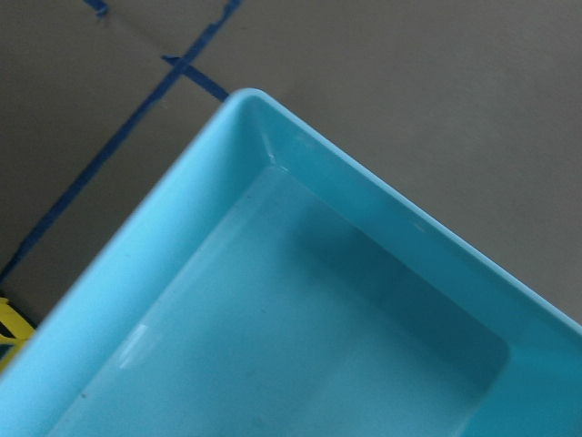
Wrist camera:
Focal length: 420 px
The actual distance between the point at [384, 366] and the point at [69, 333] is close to 0.21 m.
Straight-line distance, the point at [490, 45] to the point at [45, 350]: 0.39 m.
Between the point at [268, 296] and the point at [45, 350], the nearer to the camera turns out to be the point at [45, 350].
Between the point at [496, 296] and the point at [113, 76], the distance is 0.34 m.
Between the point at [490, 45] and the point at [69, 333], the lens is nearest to the point at [69, 333].
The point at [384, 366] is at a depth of 0.30 m.
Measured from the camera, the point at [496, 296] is 0.24 m away.
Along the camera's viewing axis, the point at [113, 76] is 0.36 m out.
